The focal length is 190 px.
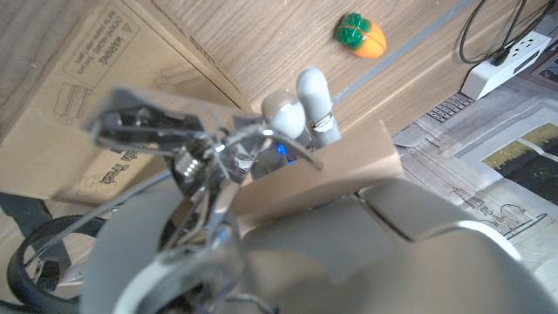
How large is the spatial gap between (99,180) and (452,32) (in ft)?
1.90

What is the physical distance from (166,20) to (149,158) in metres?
0.12

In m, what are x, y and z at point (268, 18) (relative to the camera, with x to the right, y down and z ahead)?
(-0.007, -0.151, 0.223)

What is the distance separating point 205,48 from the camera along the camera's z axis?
8.57 inches

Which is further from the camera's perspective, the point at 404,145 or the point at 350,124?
the point at 404,145

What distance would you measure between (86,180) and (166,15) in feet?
0.55

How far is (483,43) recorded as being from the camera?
40.7 cm

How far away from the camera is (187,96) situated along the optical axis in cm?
17.7

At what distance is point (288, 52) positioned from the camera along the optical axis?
26.0 cm

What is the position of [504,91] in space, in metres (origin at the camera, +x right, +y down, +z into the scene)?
(0.568, -0.161, 0.480)

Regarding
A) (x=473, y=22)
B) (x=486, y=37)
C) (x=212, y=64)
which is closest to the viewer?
(x=212, y=64)

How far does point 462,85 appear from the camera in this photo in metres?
0.51

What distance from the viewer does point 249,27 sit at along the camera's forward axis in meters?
0.22

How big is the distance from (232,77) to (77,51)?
14.7cm

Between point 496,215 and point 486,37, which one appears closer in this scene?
point 496,215

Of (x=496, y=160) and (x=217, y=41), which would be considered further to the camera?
(x=496, y=160)

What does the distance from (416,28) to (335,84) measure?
14.9 centimetres

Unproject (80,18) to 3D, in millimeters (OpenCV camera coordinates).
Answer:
(-126, -86, 126)

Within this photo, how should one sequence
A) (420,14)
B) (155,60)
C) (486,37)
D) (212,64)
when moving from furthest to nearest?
(486,37), (420,14), (212,64), (155,60)

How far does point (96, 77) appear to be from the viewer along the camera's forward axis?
14.2 cm

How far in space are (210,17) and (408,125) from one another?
0.56 metres

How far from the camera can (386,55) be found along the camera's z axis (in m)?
0.33

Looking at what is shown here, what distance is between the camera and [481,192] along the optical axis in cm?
38.8
